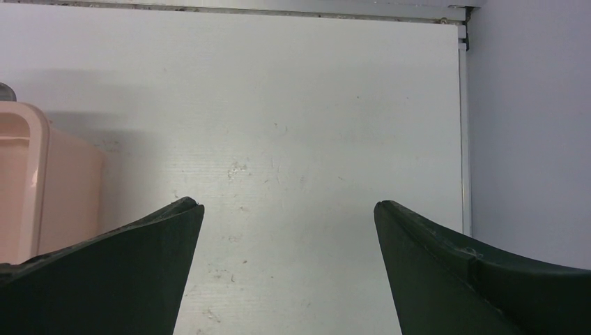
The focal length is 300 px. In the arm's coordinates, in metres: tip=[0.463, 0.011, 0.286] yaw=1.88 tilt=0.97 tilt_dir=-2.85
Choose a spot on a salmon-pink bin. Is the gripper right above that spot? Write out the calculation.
Salmon-pink bin: at (50, 162)
Spot straight below the gripper: (284, 200)
Offset right in the picture ~ -0.232 m
Offset up in the picture ~ 0.036 m
Picture right, in the arm's axes = (cos(yaw), sin(yaw)) = (cos(1.88), sin(1.88)) = (-0.304, 0.953)
Picture up, in the arm's axes = (-sin(yaw), cos(yaw)) = (-0.953, -0.304)
Move = offset right * picture right + offset up * picture up = -0.232 * (-0.304, 0.953) + 0.036 * (-0.953, -0.304) = (0.036, -0.232) m
New position = tip + move = (0.463, 0.011) + (0.036, -0.232) = (0.499, -0.221) m
Length of the move = sqrt(0.036**2 + (-0.232)**2) = 0.235 m
Lined up (within 0.02 m)? 0.235 >= 0.02, so no
